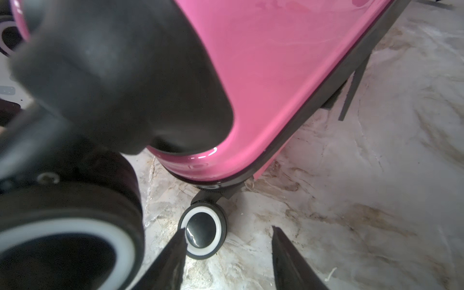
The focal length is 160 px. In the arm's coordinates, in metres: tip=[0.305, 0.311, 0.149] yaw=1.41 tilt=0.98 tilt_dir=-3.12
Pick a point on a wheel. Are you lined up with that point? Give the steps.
Wheel: pixel (203, 221)
Spot straight below the gripper: (256, 237)
Error right in the image ≈ -0.047 m
Error up in the image ≈ 0.014 m
Image right, in the arm's axes = (cos(yaw), sin(yaw)) = (cos(1.41), sin(1.41)) = (0.160, 0.987)
Image up, in the arm's axes = (-sin(yaw), cos(yaw)) = (-0.987, 0.160)
Move = error right * image right + error up * image up = -0.047 * (0.160, 0.987) + 0.014 * (-0.987, 0.160) = (-0.021, -0.044) m
Target = tip + move = (0.305, 0.311) + (-0.021, -0.044) = (0.284, 0.267) m
Length of the move = sqrt((-0.021)^2 + (-0.044)^2) = 0.049 m
Lined up (within 0.02 m)? 0.049 >= 0.02, so no
